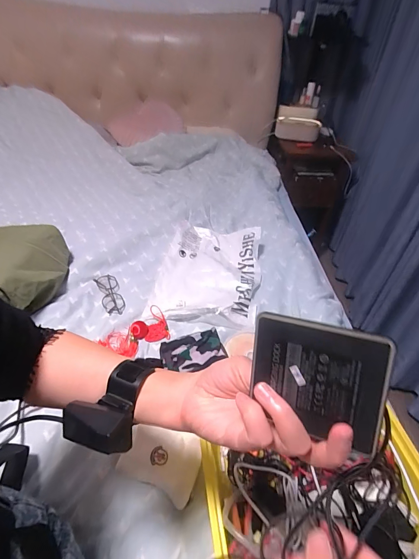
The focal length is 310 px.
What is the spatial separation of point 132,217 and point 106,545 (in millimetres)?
921

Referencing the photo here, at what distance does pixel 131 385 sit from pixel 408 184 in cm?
169.6

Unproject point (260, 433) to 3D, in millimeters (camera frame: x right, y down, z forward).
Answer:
(34, 103, 205)

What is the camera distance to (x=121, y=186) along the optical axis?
127.0 centimetres

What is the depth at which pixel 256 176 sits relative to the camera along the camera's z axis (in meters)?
1.280

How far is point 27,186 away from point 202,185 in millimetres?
704

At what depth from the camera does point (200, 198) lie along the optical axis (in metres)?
1.222

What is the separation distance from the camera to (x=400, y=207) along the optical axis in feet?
5.068

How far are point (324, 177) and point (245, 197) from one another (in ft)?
2.290

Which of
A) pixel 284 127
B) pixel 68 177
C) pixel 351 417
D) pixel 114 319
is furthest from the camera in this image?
pixel 284 127

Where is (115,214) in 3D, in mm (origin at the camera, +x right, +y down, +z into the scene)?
(-345, -239, 1131)

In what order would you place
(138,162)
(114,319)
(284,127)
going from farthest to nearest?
1. (284,127)
2. (138,162)
3. (114,319)

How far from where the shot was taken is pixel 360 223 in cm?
181.6

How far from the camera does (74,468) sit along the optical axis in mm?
497

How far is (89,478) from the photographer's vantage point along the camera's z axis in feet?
1.605

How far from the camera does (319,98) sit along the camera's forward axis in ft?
5.989

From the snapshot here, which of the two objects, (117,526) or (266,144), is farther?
(266,144)

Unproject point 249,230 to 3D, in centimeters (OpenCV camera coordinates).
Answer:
(12.1, -14.9, 94.3)

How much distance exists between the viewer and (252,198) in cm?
120.0

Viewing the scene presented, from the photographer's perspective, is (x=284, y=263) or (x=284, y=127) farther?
(x=284, y=127)

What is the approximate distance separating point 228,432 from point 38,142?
5.289ft

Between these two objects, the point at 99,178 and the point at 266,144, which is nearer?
the point at 99,178

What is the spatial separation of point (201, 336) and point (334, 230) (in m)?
1.608
